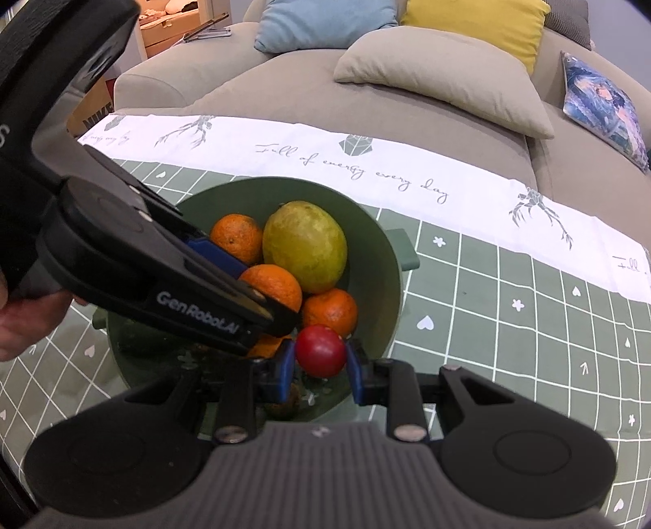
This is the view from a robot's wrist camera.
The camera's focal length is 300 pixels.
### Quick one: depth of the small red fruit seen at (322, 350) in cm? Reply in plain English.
Depth: 13.8 cm.

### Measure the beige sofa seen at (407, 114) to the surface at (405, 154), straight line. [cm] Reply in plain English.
Roughly 13.1 cm in a straight line.

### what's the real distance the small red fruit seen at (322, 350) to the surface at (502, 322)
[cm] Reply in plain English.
20.3 cm

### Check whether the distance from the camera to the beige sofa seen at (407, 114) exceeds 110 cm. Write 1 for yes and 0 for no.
0

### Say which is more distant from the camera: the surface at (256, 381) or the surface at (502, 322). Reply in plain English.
The surface at (502, 322) lies farther out.

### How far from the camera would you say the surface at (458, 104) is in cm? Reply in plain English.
I'd say 46.1 cm.

